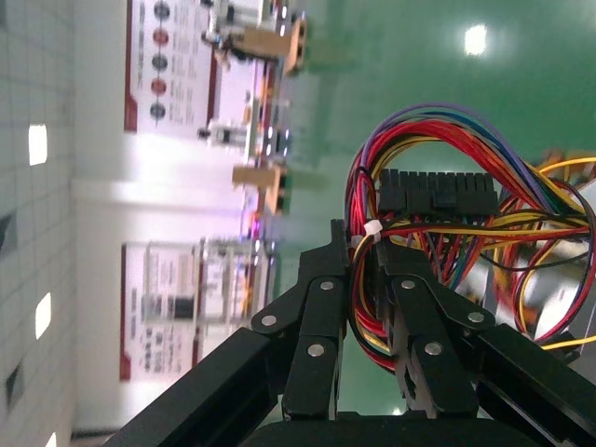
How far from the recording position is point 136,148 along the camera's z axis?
6.010m

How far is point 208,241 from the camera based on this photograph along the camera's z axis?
6.156 m

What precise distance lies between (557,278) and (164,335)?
651.7 cm

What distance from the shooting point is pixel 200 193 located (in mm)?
6193

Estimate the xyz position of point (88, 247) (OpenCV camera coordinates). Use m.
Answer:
(-2.961, 0.339, 6.010)

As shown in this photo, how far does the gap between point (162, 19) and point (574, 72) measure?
585.8 cm

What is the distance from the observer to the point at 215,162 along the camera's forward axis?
618.3 centimetres

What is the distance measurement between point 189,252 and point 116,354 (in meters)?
1.857

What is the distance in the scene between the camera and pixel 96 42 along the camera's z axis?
5779 mm

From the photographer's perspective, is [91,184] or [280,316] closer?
[280,316]

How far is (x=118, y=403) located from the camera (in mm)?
6273

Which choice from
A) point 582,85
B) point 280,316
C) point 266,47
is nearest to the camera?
point 280,316

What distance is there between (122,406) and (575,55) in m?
6.976

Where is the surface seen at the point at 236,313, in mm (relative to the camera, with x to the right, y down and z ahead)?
(-926, 1367, 6244)

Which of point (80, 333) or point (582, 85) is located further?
point (80, 333)

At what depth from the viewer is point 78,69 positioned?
578.7 cm

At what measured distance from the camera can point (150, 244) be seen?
6110 millimetres

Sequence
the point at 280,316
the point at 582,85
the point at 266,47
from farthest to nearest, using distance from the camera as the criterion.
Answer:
the point at 266,47, the point at 582,85, the point at 280,316

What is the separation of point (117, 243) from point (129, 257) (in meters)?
0.269

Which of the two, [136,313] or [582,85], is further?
[136,313]

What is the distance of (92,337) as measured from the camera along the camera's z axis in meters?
6.122

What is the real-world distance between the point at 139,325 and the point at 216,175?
249.9 cm

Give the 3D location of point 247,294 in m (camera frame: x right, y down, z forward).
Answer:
(-0.749, 1.073, 6.183)
